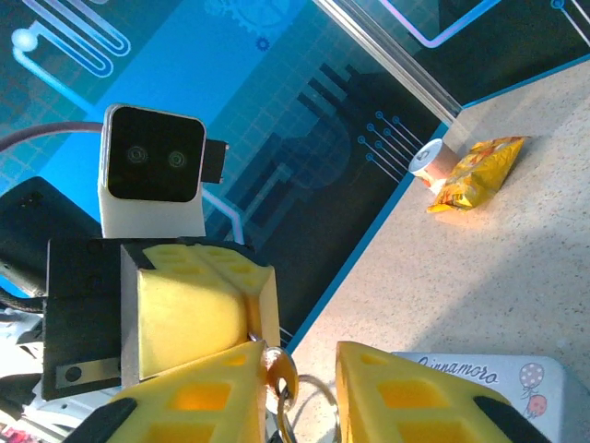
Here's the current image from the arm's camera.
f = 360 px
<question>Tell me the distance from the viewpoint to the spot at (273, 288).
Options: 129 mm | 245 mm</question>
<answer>129 mm</answer>
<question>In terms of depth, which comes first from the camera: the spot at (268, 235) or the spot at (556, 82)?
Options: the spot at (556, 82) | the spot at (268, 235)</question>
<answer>the spot at (556, 82)</answer>
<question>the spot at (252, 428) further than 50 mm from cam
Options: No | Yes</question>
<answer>Yes</answer>
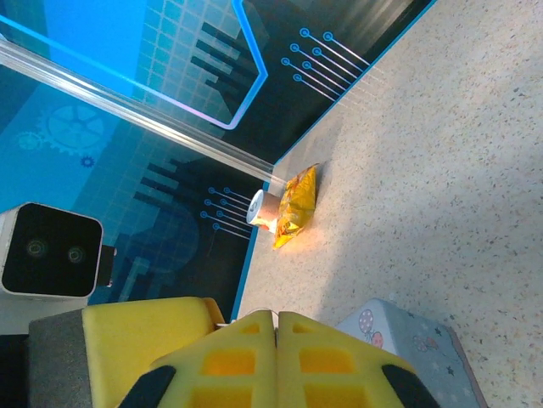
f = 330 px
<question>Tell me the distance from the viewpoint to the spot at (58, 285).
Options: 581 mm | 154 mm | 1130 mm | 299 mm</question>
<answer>154 mm</answer>
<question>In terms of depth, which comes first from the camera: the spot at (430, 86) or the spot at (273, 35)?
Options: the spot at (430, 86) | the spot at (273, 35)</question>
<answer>the spot at (430, 86)</answer>
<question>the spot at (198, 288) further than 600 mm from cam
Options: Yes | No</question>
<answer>Yes</answer>
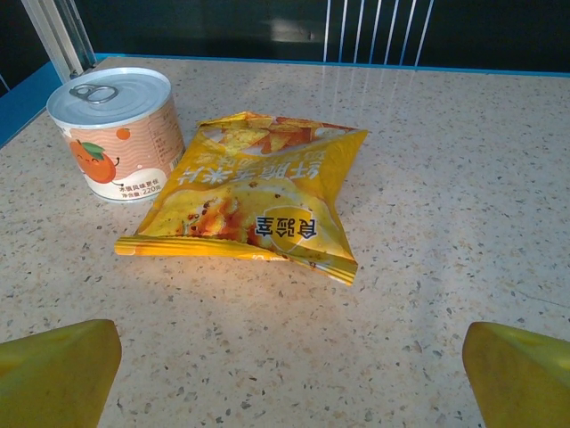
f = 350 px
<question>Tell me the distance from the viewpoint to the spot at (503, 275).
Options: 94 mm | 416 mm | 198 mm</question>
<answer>198 mm</answer>
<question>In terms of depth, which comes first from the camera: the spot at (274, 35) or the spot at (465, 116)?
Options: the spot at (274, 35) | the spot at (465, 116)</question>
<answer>the spot at (465, 116)</answer>
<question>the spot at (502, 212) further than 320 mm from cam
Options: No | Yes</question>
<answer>No</answer>
